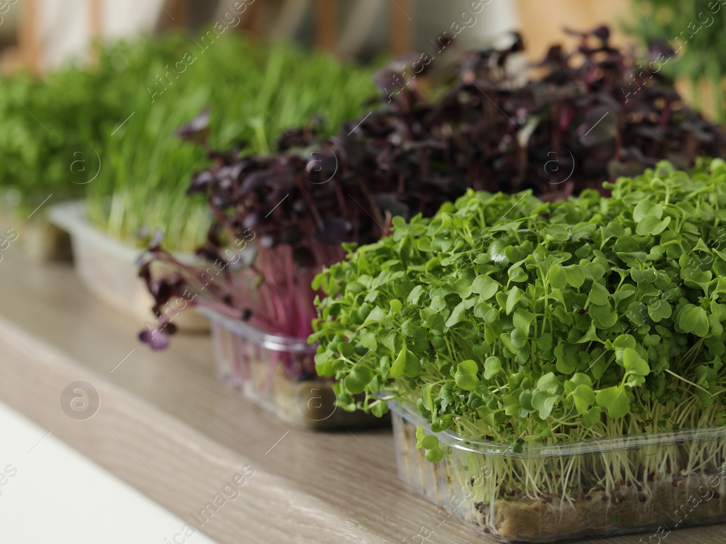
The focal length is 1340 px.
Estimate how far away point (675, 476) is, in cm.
54.2
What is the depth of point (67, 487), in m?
0.70
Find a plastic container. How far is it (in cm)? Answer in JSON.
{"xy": [277, 374], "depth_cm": 65.5}
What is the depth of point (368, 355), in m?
0.54
